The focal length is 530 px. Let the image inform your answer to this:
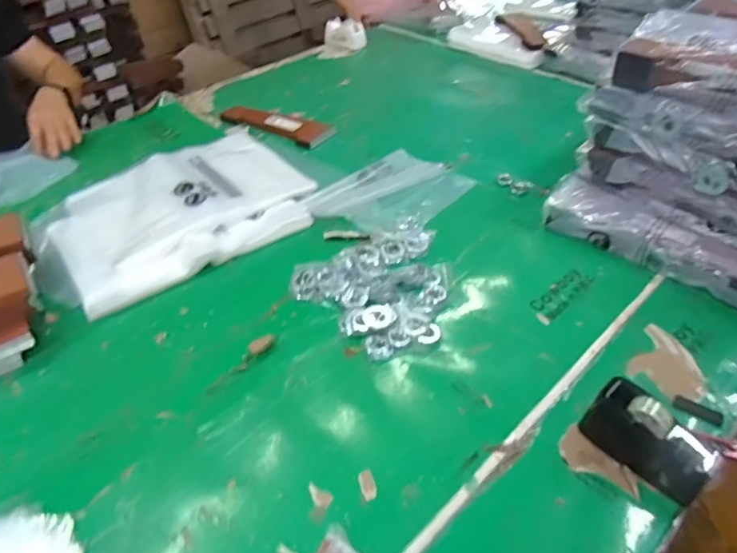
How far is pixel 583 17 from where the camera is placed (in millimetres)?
1097

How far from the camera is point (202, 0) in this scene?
227.6cm

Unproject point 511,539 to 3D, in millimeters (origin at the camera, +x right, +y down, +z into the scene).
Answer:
(128, 235, 481)

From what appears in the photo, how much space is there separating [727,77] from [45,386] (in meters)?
0.875

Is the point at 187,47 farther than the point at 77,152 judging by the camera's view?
Yes

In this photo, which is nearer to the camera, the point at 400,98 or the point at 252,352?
the point at 252,352

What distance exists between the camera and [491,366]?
0.621m

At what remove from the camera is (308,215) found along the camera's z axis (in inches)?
32.16

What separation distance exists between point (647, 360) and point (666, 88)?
0.342 meters

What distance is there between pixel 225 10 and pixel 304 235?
1921mm

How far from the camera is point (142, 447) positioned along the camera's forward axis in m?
0.558

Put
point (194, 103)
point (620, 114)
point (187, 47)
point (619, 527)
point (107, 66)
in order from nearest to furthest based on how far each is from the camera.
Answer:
1. point (619, 527)
2. point (620, 114)
3. point (194, 103)
4. point (107, 66)
5. point (187, 47)

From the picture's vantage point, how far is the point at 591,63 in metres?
1.102

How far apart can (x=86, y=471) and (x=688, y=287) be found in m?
0.729

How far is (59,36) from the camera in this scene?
5.574 feet

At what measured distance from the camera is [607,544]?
481 mm

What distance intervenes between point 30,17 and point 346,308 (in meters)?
1.601

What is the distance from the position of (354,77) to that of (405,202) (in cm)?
47.9

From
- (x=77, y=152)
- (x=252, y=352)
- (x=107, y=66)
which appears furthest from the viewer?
(x=107, y=66)

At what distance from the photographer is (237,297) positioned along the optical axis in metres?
0.717

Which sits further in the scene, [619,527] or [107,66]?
[107,66]

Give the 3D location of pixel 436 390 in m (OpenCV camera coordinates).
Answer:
(0.075, 0.127, 0.596)

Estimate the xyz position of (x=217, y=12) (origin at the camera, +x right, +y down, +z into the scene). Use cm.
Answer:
(-64.8, -113.7, 228.2)
